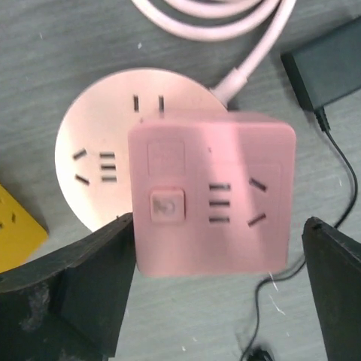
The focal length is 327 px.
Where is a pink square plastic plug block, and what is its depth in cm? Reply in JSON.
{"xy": [212, 192], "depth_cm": 11.6}
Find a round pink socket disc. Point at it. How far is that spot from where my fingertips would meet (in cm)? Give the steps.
Where the fingertips would meet: at (219, 223), depth ≈ 14.9 cm
Round pink socket disc: at (92, 150), depth ≈ 16.8 cm
Forward = object depth - fingertip depth = 16.8 - 14.9 = 1.9 cm
Right of the fingertips ≈ -6.6 cm
Down from the fingertips ≈ -3.6 cm
Straight-line distance = √(forward² + right² + down²) = √(1.9² + (-6.6)² + (-3.6)²) = 7.8 cm
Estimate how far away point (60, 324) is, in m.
0.079
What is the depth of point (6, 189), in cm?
19.9
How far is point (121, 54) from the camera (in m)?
0.183
